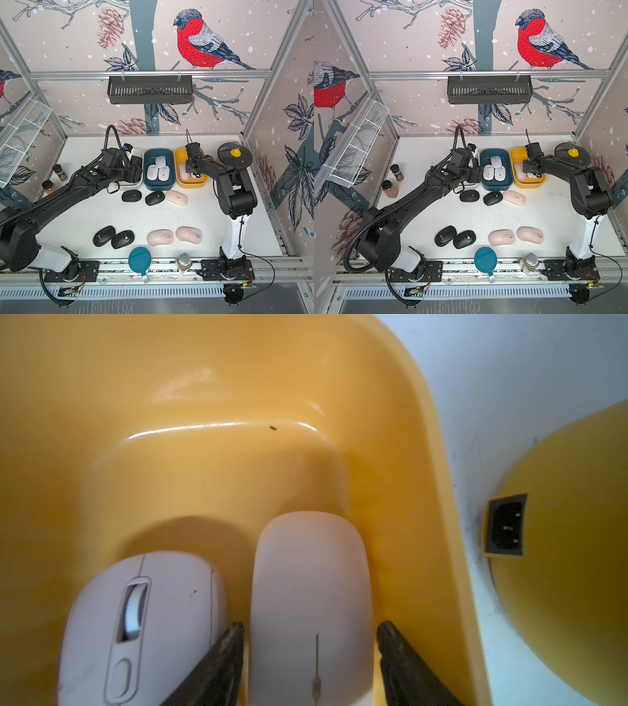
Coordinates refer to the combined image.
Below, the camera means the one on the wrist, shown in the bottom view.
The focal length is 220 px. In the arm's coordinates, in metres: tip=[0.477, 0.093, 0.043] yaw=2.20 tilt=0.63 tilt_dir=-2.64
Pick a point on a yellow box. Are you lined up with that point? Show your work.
Yellow box: at (425, 483)
Where the gripper would land if lowered vertically: (313, 633)
Error right in the image ~ 0.034 m
Error up in the image ~ 0.054 m
Image right, in the arm's axes = (cos(yaw), sin(yaw)) = (cos(2.20), sin(2.20)) = (-0.589, 0.808)
Image up, in the arm's axes = (-sin(yaw), cos(yaw)) = (-0.808, -0.589)
Move = error right * image right + error up * image up = 0.034 * (-0.589, 0.808) + 0.054 * (-0.808, -0.589) = (-0.064, -0.004) m
New position = tip + move = (0.477, 0.093) + (-0.064, -0.004) = (0.413, 0.089) m
Distance to move = sqrt((-0.064)**2 + (-0.004)**2) = 0.064 m
Lined up (within 0.02 m)? 0.064 >= 0.02, so no
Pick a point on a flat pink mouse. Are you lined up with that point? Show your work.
Flat pink mouse: at (308, 572)
Where the gripper would land if lowered vertically: (313, 633)
Error right in the image ~ -0.003 m
Error up in the image ~ 0.023 m
Image right, in the arm's axes = (cos(yaw), sin(yaw)) = (cos(2.20), sin(2.20)) = (-0.589, 0.808)
Image up, in the arm's axes = (-sin(yaw), cos(yaw)) = (-0.808, -0.589)
Move = error right * image right + error up * image up = -0.003 * (-0.589, 0.808) + 0.023 * (-0.808, -0.589) = (-0.017, -0.016) m
New position = tip + move = (0.477, 0.093) + (-0.017, -0.016) = (0.460, 0.077) m
Distance to move = sqrt((-0.017)**2 + (-0.016)**2) = 0.023 m
Lined up (within 0.02 m)? 0.023 >= 0.02, so no
